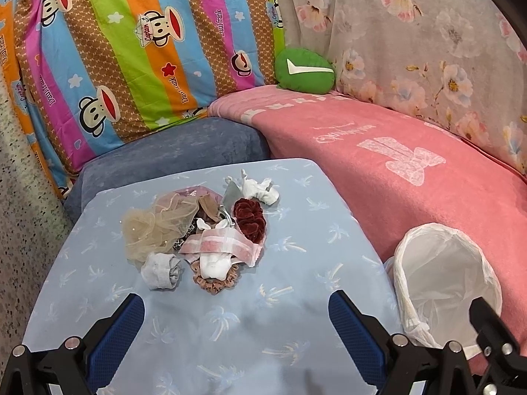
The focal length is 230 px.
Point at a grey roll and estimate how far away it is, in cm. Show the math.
Pixel: (163, 271)
Endpoints: (161, 252), (161, 290)
Span in pixels = 290 - 252 = 38 px
Physical span ~ 5.7 cm
Distance = focal length * physical span / span in pixels = 230 * 5.7 / 38 = 34.5 cm
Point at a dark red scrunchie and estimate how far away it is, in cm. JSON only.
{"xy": [249, 219], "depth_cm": 35.2}
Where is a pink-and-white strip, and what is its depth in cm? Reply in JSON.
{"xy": [221, 245], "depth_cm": 31.5}
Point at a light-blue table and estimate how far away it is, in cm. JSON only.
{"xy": [231, 356], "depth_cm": 24.7}
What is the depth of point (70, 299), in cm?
33.1
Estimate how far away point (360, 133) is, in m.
0.58
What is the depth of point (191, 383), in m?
0.22
